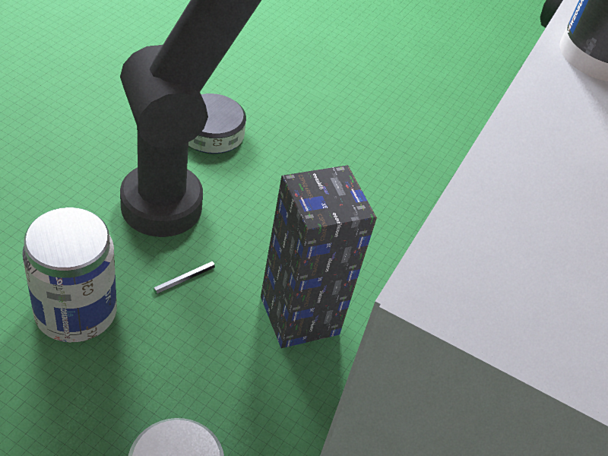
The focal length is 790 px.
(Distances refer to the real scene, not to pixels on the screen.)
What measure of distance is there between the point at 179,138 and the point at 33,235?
175mm

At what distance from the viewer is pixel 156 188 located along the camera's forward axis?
0.87 metres

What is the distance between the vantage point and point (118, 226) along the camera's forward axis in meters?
0.91

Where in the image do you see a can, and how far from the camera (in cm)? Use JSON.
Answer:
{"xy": [220, 125], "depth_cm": 99.4}

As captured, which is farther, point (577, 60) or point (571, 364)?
point (577, 60)

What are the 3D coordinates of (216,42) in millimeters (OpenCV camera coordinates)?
(-83, -175, 748)

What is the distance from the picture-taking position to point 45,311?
761 mm

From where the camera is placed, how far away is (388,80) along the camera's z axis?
116.5 centimetres

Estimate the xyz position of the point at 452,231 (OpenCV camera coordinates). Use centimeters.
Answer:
(8.8, 0.2, 46.9)

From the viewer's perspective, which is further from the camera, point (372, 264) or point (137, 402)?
point (372, 264)

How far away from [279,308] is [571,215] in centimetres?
38.2

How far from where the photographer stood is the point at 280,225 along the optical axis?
0.76m

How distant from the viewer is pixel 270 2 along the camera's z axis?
4.116ft

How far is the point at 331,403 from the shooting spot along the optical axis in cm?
79.6

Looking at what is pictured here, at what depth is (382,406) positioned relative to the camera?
1.578 ft

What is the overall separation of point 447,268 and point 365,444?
14.4 centimetres

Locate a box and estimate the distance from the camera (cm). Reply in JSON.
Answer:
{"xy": [315, 253], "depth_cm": 72.1}

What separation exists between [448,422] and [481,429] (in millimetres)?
20

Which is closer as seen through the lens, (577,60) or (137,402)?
(577,60)
